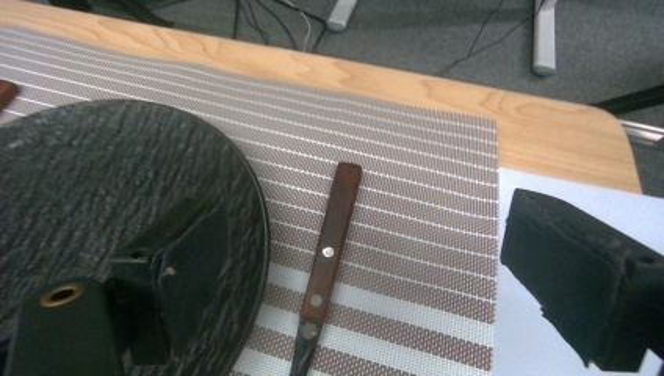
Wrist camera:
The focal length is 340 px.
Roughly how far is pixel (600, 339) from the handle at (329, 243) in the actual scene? 13.8 centimeters
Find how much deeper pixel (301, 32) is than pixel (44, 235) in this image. 106.7 centimeters
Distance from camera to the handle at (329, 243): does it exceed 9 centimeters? yes
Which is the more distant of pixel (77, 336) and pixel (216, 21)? pixel (216, 21)
